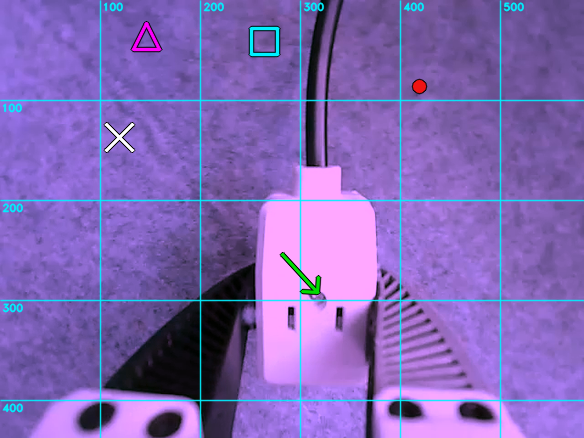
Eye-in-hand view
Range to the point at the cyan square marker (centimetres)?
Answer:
14
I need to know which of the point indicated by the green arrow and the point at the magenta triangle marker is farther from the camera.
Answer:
point at the magenta triangle marker
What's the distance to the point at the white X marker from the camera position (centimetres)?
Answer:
14
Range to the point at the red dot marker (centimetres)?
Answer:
14
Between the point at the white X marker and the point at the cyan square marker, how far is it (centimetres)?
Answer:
6
